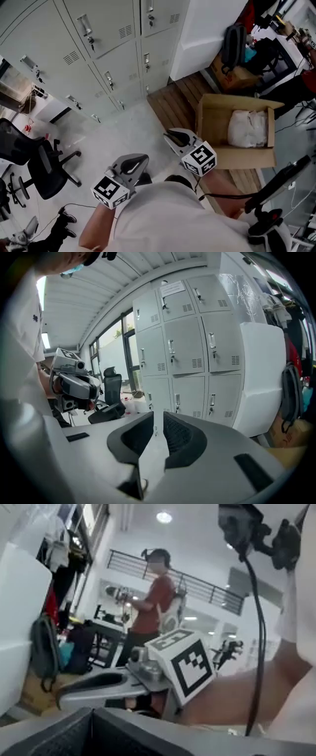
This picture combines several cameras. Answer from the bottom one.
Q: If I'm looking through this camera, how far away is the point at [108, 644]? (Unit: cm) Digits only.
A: 161.8
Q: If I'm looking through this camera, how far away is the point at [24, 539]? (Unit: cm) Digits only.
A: 70.1
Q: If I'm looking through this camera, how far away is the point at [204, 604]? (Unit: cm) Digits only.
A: 707.7
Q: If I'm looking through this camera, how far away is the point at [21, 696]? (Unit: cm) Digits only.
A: 99.1
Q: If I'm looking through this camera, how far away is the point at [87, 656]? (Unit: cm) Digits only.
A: 133.1
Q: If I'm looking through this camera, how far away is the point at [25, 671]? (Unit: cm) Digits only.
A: 95.5
